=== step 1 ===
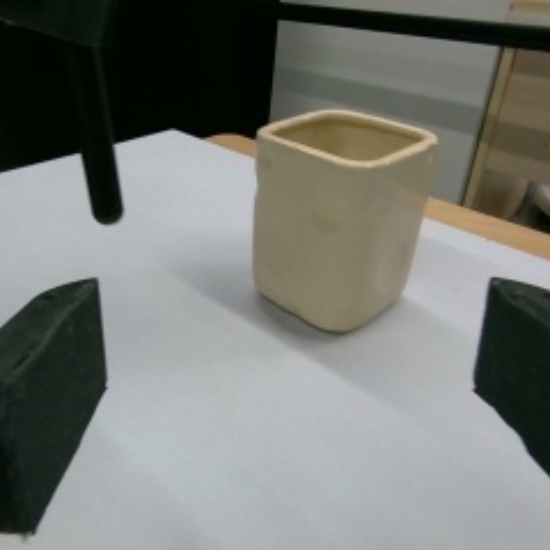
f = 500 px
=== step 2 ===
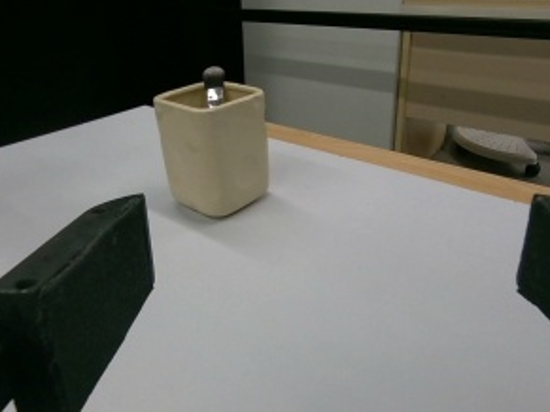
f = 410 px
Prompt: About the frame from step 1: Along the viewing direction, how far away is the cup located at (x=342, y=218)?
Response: 24.5 centimeters

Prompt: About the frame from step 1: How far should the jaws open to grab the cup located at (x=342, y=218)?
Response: 9.5 centimeters

